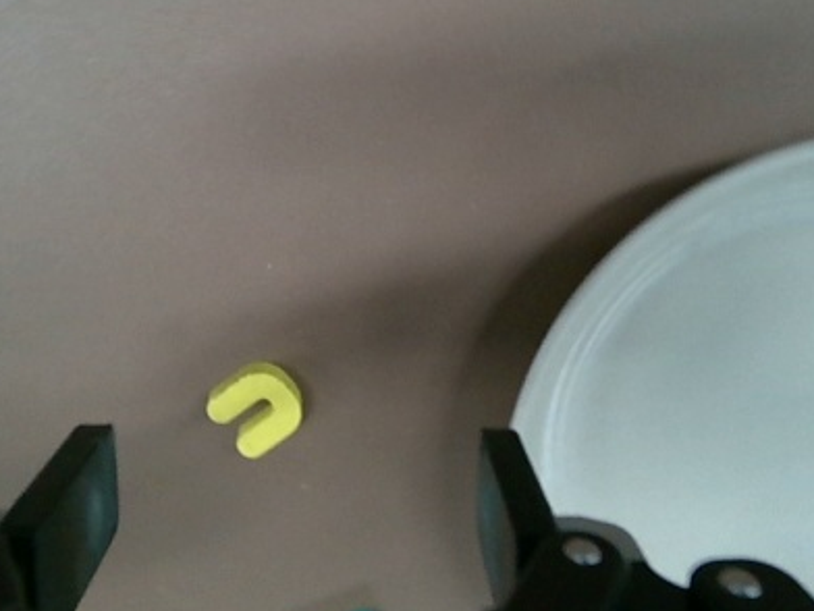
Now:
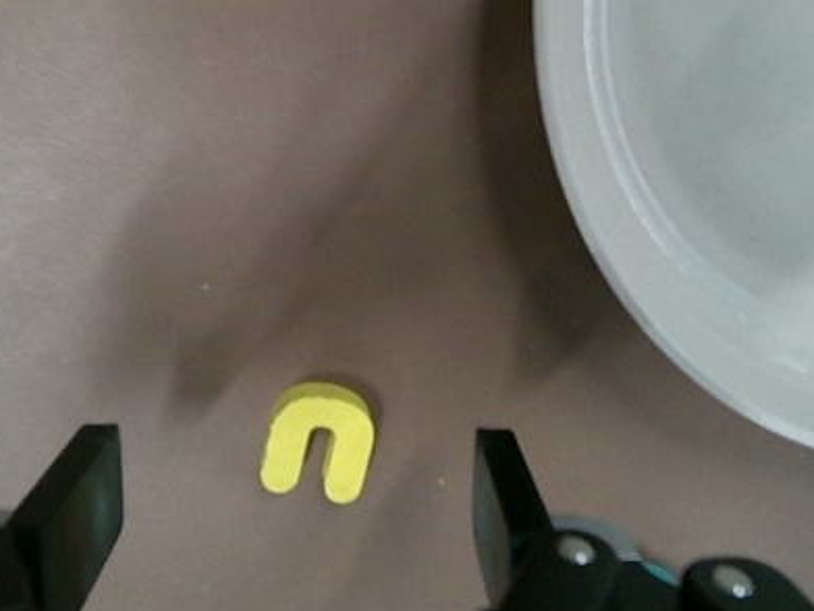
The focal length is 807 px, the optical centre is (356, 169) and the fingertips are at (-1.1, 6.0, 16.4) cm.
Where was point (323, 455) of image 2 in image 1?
[259, 418]
